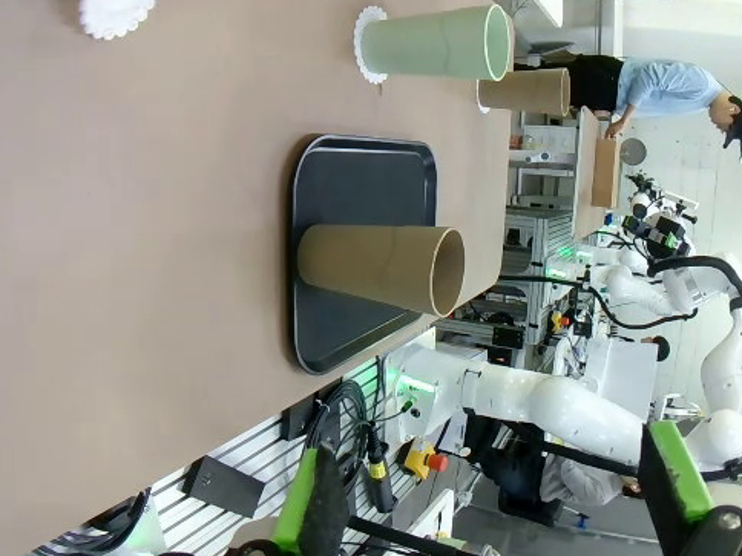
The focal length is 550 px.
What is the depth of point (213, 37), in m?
0.40
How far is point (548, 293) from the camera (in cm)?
251.5
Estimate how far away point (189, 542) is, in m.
0.61
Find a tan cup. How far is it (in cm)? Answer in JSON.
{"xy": [400, 267], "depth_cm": 50.1}
